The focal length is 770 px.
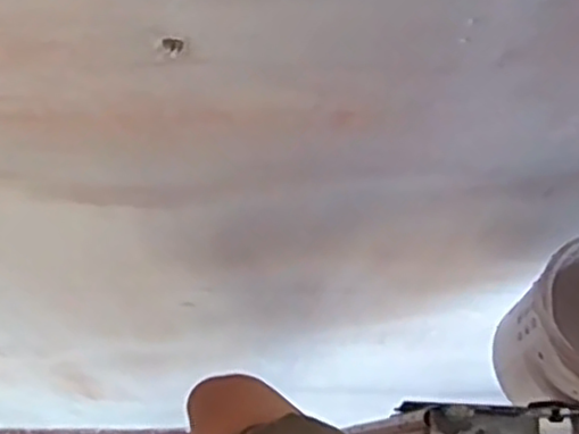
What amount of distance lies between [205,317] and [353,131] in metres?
0.625

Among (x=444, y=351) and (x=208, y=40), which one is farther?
(x=444, y=351)

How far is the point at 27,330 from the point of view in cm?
141.1

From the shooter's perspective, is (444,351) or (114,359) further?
(114,359)

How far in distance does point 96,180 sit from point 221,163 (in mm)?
140

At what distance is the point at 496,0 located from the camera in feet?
1.764

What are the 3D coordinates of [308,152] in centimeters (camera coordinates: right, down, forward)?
(2.0, -6.4, 76.4)

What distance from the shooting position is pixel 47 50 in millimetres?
615

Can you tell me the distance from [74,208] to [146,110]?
23.8 cm

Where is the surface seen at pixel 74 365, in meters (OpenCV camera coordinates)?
(-0.443, 0.307, 1.617)

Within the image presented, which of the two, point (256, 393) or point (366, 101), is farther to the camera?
point (256, 393)

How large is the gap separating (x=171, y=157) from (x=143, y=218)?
151 mm

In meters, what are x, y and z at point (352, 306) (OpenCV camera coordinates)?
(0.099, 0.140, 1.203)

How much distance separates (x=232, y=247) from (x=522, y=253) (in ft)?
1.221

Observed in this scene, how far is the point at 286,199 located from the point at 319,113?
186 mm

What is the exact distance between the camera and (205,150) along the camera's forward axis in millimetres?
763

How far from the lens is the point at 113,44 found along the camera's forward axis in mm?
604

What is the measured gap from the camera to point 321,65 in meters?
0.622

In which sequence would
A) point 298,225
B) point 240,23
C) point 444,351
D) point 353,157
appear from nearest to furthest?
point 240,23 → point 353,157 → point 298,225 → point 444,351

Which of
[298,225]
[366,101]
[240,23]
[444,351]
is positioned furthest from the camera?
[444,351]

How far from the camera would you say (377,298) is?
1.172 meters

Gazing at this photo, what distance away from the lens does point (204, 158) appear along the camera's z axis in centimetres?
77.9

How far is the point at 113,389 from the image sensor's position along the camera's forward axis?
6.078 ft
